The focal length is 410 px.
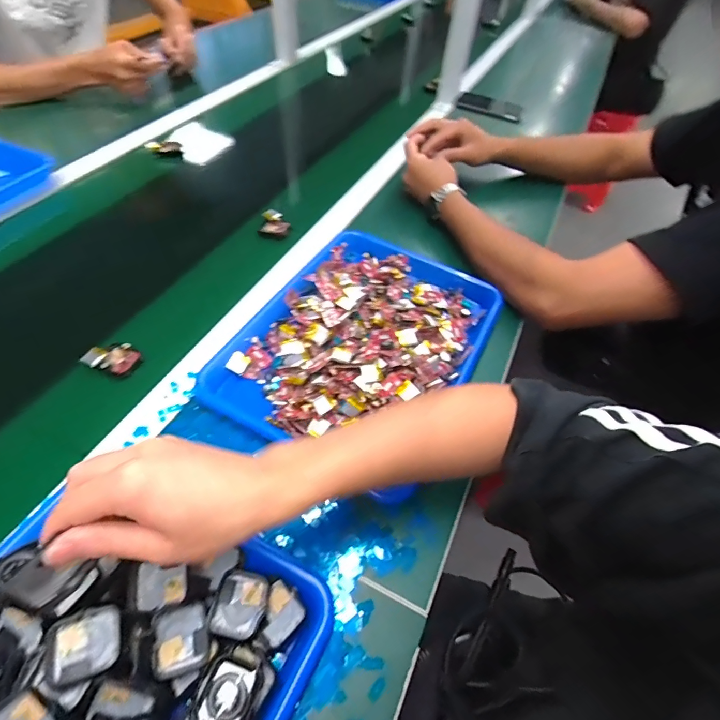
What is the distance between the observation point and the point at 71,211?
2.102 feet

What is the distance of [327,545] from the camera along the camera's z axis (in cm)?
36.2

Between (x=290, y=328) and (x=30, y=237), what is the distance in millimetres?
428

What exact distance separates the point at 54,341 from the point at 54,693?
1.578ft

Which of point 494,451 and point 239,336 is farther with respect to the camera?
point 239,336

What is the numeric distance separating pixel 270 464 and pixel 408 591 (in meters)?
0.178

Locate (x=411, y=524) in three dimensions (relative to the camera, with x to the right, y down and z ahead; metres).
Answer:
(0.047, 0.151, 0.379)

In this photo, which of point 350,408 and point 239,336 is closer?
point 350,408

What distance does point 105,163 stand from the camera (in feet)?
2.265

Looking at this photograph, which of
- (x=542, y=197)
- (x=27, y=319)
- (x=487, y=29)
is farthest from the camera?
(x=487, y=29)

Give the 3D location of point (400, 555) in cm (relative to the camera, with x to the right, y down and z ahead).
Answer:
(3.6, 17.2, 36.3)

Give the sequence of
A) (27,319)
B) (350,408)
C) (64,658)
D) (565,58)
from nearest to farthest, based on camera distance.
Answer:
(64,658) → (350,408) → (27,319) → (565,58)

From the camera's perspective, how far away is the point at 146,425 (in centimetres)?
41.5

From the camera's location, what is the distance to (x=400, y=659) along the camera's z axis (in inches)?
12.53

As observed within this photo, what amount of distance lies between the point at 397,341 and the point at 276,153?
1337 millimetres

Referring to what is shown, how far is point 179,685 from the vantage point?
288mm

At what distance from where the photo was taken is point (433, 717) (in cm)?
34.6

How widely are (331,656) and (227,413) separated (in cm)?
22.6

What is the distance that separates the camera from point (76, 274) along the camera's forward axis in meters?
0.608

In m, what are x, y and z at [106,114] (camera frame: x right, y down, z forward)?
(-0.520, -0.503, 0.843)

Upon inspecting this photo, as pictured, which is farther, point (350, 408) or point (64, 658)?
point (350, 408)

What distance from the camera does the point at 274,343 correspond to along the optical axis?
47.3cm

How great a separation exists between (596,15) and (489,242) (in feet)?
5.397
